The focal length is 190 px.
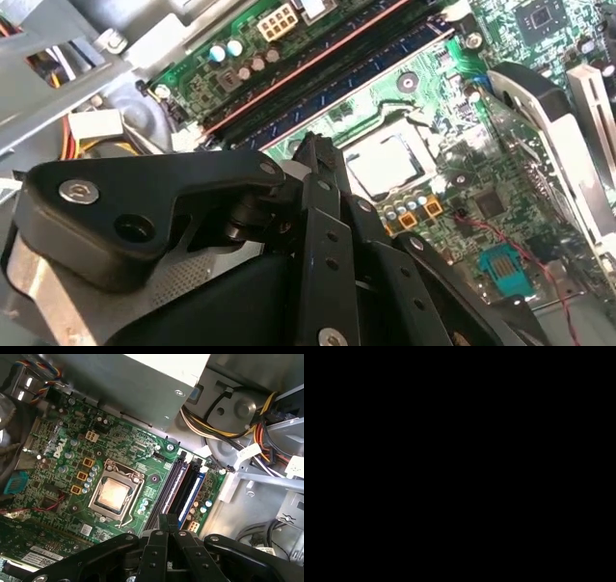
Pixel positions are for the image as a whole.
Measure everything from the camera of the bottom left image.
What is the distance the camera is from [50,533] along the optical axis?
8.55 inches

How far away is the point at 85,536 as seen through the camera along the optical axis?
0.236 meters

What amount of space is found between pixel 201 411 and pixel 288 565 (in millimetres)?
196

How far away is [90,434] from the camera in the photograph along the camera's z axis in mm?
222

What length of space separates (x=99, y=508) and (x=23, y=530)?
0.083 metres

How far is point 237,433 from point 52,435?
0.234 metres

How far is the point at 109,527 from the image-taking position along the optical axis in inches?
9.29

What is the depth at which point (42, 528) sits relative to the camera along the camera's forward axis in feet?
0.715

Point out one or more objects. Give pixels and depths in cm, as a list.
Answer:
- CPU socket (114, 497): 22.9 cm

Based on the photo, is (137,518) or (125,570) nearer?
(125,570)

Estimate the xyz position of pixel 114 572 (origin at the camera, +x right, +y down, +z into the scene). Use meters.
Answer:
(-0.021, 0.057, 0.104)

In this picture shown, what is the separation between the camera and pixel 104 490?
0.229 meters

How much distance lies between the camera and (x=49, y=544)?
0.196 meters

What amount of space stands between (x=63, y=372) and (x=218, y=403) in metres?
0.181

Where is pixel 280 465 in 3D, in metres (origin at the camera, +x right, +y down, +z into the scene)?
(0.162, -0.006, 0.235)

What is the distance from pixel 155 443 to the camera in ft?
0.760

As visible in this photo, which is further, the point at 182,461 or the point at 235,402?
the point at 235,402

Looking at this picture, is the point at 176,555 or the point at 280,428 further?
the point at 280,428
